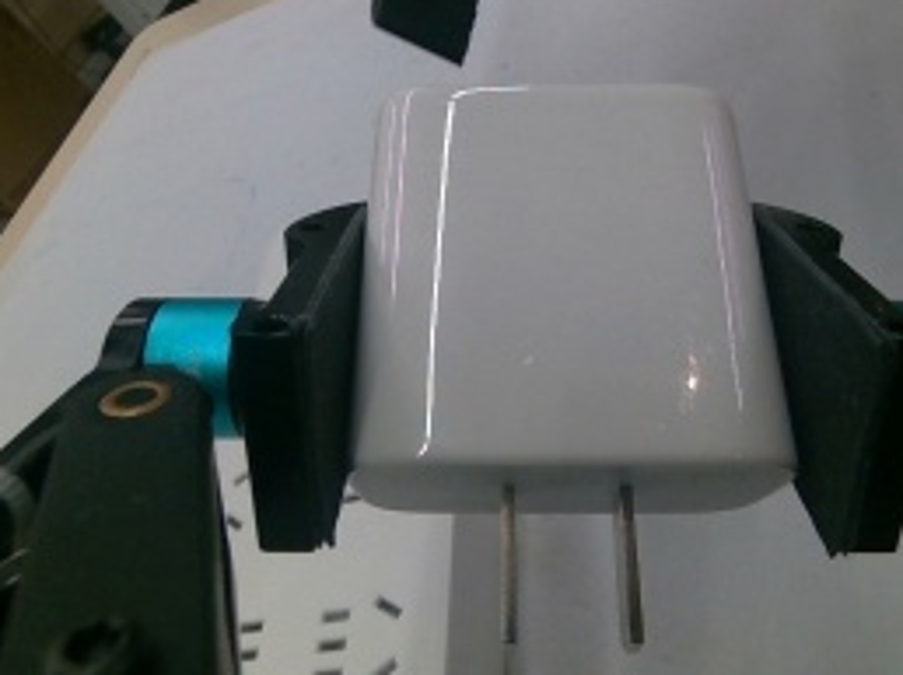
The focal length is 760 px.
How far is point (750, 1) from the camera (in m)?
0.304
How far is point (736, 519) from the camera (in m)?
0.180
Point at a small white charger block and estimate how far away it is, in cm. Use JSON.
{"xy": [572, 368], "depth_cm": 8.7}
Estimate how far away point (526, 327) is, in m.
0.089
